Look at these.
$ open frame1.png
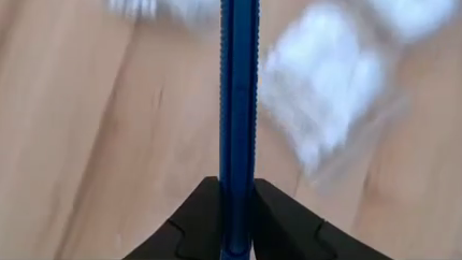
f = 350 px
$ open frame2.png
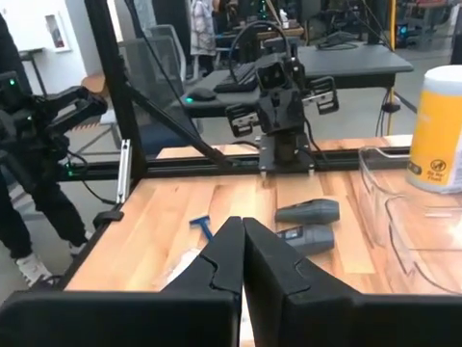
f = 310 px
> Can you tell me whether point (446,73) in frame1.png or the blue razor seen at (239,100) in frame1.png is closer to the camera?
the blue razor seen at (239,100) in frame1.png
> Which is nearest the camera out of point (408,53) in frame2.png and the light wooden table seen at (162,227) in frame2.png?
the light wooden table seen at (162,227) in frame2.png
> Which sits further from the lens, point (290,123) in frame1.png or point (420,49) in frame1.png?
point (420,49) in frame1.png
